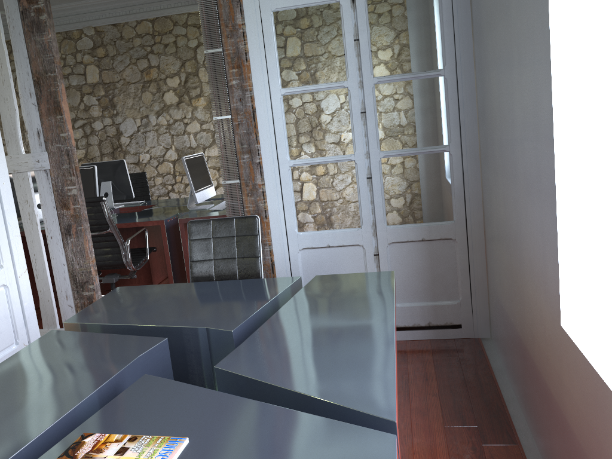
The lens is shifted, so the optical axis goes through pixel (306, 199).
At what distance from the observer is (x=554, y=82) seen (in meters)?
1.58

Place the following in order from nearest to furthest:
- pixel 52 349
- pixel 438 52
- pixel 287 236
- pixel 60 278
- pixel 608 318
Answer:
pixel 608 318 < pixel 52 349 < pixel 438 52 < pixel 287 236 < pixel 60 278

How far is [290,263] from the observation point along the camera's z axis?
131 inches

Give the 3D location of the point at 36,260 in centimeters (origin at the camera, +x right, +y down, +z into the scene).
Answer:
(-190, 42, 372)

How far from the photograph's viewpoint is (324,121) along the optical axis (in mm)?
3155

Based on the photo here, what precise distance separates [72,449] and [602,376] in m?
1.37

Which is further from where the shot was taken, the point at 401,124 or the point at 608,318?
the point at 401,124

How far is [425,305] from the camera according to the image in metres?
3.23

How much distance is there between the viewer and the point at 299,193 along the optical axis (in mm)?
3254

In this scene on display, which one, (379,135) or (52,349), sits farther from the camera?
(379,135)

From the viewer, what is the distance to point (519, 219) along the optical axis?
7.10 ft

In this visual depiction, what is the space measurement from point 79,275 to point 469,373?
2616 millimetres

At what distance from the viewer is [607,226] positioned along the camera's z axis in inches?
63.8

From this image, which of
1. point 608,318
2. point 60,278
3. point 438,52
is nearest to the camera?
point 608,318

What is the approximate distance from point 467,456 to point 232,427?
4.08 ft

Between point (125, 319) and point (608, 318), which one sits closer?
point (608, 318)

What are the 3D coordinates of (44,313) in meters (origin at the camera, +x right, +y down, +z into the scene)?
(-1.87, 0.81, 3.78)

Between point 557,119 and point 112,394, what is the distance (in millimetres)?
1650

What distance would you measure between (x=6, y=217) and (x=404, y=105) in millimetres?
2517

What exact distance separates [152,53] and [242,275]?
4.21 meters

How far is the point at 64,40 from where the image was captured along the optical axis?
6.42 metres

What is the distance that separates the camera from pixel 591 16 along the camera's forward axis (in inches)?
60.3

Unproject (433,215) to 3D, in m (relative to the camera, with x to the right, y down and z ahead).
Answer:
(0.76, 0.09, 3.15)
